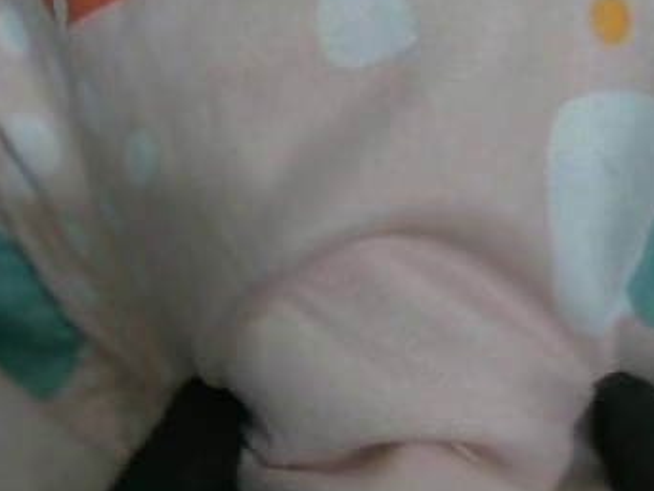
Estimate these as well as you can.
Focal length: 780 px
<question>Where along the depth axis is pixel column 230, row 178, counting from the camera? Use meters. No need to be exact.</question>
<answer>0.08 meters</answer>
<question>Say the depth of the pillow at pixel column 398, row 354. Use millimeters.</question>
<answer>78 millimeters</answer>
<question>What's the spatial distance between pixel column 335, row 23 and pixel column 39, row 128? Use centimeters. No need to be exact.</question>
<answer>4 centimeters</answer>
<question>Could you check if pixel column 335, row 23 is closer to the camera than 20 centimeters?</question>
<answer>yes</answer>
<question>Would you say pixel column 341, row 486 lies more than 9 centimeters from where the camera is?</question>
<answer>no</answer>
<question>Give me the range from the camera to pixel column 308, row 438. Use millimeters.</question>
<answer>77 millimeters</answer>
